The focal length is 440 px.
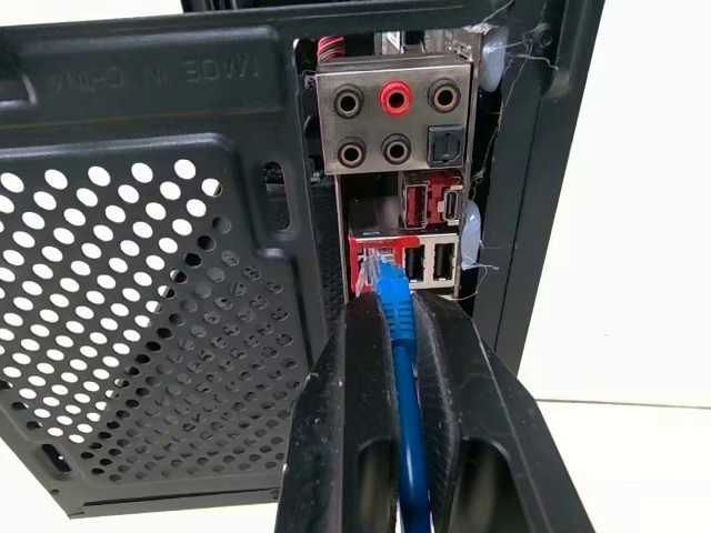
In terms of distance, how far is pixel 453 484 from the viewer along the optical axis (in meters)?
0.062

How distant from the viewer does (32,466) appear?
173 mm

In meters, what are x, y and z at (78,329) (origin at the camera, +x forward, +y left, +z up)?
(0.132, 0.083, -0.019)

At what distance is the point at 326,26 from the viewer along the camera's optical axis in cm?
9.2

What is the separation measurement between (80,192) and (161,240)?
22mm

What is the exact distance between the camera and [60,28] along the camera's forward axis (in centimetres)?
8.9

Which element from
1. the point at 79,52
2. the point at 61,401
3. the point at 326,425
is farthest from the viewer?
the point at 61,401

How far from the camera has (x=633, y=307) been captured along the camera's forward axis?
23.7 centimetres

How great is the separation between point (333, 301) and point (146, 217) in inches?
2.27

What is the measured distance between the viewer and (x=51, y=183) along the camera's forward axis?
0.344ft

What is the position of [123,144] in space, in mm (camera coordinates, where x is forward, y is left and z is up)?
(101, 53, 29)

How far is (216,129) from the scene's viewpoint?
0.333 feet

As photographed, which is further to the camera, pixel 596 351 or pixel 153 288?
pixel 596 351

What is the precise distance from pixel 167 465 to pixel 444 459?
0.150 m

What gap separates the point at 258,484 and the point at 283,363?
7.4 cm

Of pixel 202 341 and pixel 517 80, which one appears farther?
pixel 202 341

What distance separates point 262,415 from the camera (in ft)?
0.528
